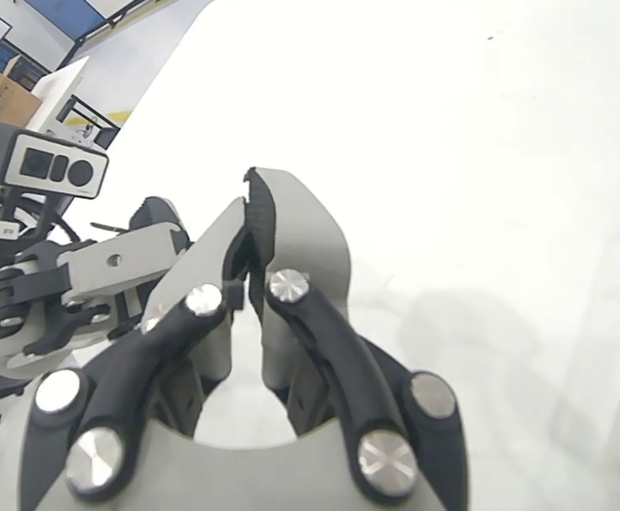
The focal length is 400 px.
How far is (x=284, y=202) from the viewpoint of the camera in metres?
0.107

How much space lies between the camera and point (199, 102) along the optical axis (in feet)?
1.528

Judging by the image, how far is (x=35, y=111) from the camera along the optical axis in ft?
4.723

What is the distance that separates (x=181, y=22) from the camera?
100.71 inches

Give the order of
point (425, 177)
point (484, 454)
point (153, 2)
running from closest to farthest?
point (484, 454), point (425, 177), point (153, 2)

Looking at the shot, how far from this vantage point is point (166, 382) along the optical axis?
0.076 meters

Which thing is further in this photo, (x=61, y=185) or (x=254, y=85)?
(x=254, y=85)

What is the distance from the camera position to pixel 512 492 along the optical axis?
170 millimetres

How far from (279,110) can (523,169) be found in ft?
0.733

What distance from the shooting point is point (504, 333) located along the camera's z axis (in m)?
0.191

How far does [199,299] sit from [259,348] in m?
0.178

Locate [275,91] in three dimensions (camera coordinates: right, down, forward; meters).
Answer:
(-0.035, -0.175, 0.376)

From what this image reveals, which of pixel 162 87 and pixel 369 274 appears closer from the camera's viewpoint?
pixel 369 274

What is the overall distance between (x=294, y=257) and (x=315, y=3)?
0.425 meters

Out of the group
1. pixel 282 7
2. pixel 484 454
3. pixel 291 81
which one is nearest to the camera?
pixel 484 454

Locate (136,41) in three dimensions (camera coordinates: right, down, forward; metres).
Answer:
(-1.559, -1.955, 3.000)

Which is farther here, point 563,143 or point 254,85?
point 254,85

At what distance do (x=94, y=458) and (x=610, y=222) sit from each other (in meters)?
0.213

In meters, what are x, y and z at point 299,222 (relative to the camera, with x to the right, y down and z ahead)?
(-0.003, -0.010, 0.104)

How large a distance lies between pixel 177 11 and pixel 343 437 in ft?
11.501

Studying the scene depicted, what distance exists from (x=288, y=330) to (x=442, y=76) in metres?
0.251

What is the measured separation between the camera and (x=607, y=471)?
160 mm

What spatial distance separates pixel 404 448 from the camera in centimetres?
6.6
